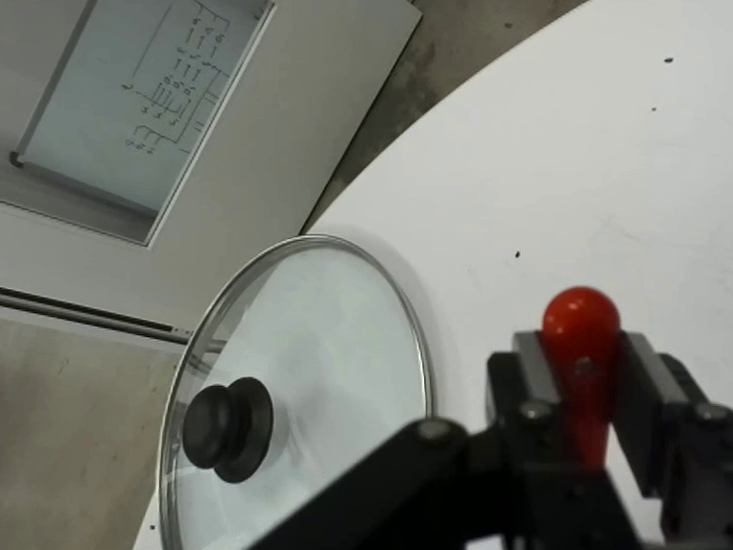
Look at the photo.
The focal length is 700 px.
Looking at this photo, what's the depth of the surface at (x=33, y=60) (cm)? 141.3 cm.
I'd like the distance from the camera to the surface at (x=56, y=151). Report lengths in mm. 1502 mm.
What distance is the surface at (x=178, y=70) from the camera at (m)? 1.522 m.
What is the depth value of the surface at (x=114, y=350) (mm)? 2182 mm.
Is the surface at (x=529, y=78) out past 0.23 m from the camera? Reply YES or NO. YES.
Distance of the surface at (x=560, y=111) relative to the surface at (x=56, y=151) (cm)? 137.1 cm.
